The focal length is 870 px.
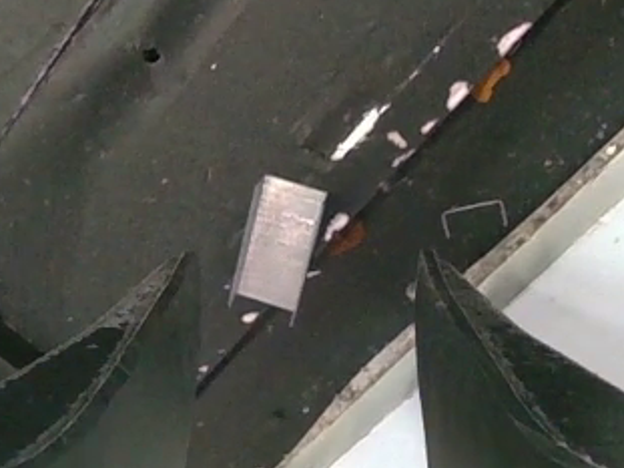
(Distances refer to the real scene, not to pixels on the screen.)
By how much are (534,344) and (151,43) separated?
8.6 centimetres

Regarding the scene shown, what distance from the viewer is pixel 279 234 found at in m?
0.161

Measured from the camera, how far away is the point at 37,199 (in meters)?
0.166

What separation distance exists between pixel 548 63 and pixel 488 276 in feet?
0.143

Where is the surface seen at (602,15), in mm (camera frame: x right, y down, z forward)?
(54, -40, 156)

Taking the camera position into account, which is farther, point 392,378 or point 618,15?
point 392,378

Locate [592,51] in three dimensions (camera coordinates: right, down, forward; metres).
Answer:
(0.052, -0.034, 0.159)

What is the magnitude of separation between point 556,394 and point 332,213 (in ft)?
0.258

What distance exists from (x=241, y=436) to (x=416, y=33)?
0.336ft

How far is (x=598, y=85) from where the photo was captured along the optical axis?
0.160m

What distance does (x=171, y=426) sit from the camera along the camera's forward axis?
118mm

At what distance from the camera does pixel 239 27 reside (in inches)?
5.82

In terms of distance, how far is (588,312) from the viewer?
166 millimetres

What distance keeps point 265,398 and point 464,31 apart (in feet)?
0.310

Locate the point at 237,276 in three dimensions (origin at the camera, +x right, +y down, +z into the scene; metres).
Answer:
(-0.014, 0.008, 0.166)

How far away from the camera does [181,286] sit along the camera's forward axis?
0.126 meters

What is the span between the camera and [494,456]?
8.8 cm

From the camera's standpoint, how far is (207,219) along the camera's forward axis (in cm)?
16.5

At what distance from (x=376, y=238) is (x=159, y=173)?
47 mm
